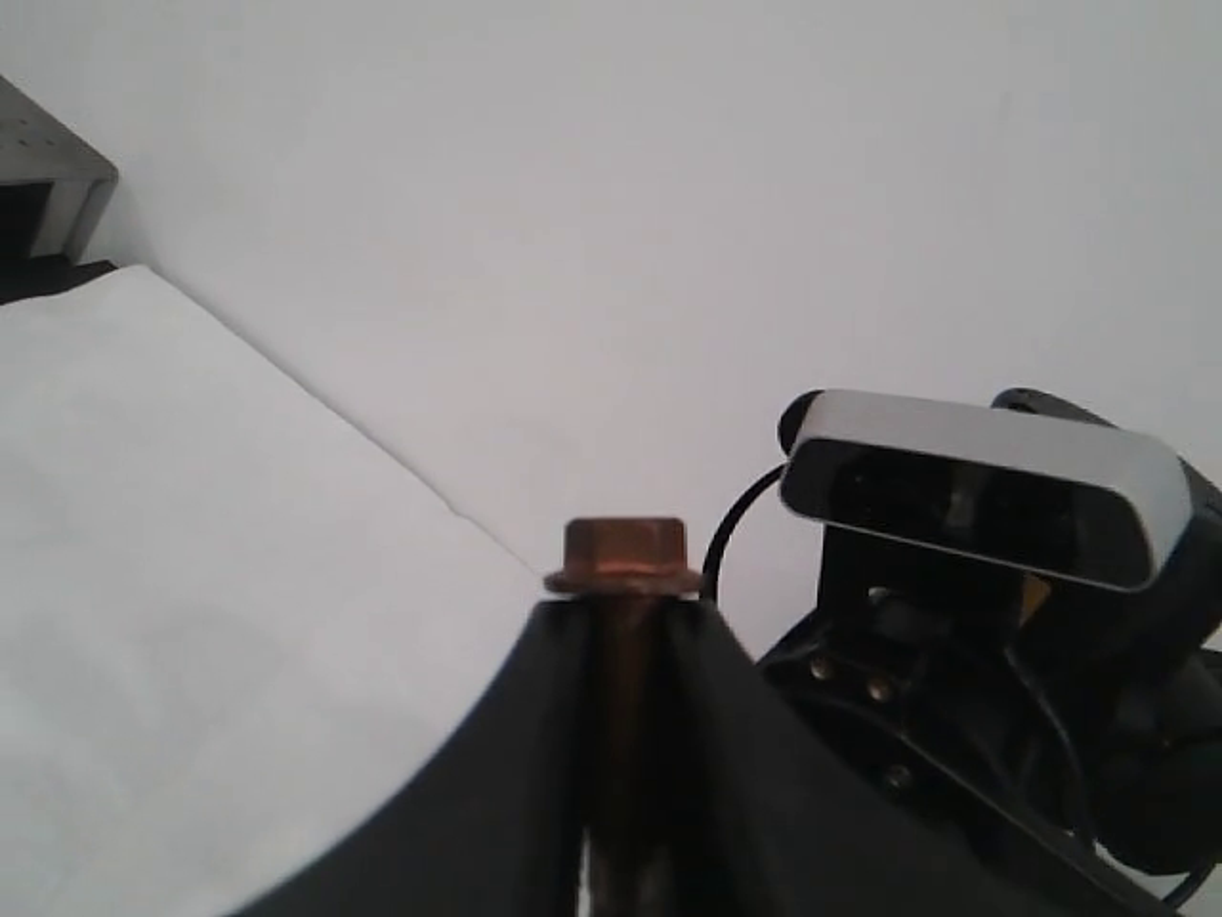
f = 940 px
the held bolt z distance from camera ... 11 cm.
